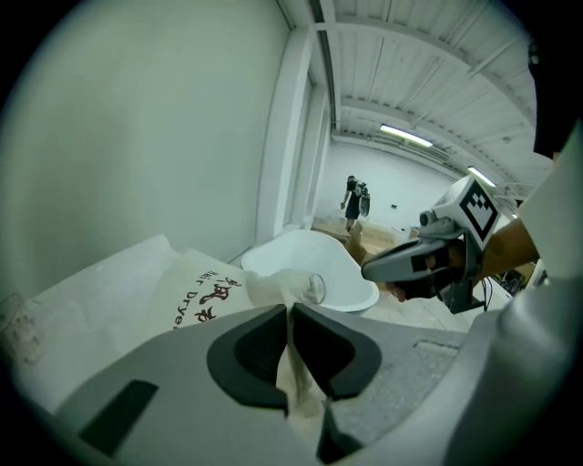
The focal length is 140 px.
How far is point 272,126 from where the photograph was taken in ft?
2.90

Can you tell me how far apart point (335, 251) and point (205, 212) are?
1191 millimetres

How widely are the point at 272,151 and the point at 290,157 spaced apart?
164 mm

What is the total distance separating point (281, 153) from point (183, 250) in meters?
0.90

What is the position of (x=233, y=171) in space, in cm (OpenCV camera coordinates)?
(-33.7, -37.0, 72.8)

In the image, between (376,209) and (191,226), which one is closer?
(191,226)

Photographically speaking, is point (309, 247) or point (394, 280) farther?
point (309, 247)

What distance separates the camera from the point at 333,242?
1.44 meters

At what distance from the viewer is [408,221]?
346.5 centimetres

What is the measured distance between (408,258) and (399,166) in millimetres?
4681

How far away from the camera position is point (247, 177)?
0.87 metres

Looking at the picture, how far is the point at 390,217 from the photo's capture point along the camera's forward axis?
11.836 feet

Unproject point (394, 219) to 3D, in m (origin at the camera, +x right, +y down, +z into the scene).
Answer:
(3.138, -0.453, 3.587)

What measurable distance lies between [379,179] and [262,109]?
152.50 inches

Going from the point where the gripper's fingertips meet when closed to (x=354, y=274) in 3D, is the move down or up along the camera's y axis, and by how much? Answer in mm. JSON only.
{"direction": "down", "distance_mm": 213}

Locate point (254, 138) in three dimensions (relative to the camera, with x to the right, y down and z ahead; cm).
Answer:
(-24.9, -65.4, 80.8)

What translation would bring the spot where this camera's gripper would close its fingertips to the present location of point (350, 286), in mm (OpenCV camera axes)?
(374, 282, 711)

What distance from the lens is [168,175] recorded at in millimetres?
378

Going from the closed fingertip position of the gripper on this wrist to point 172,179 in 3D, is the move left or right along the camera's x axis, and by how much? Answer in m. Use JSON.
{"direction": "left", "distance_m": 0.453}

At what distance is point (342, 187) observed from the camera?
3788 mm

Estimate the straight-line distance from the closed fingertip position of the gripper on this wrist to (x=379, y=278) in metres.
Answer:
0.11

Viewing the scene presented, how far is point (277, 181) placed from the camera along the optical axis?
1.02 meters

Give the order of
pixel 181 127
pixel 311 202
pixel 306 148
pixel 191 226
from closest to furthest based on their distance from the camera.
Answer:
pixel 181 127
pixel 191 226
pixel 306 148
pixel 311 202

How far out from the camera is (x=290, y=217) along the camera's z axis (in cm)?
209.9

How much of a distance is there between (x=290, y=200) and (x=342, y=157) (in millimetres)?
2807

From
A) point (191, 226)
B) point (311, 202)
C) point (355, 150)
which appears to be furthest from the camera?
point (355, 150)
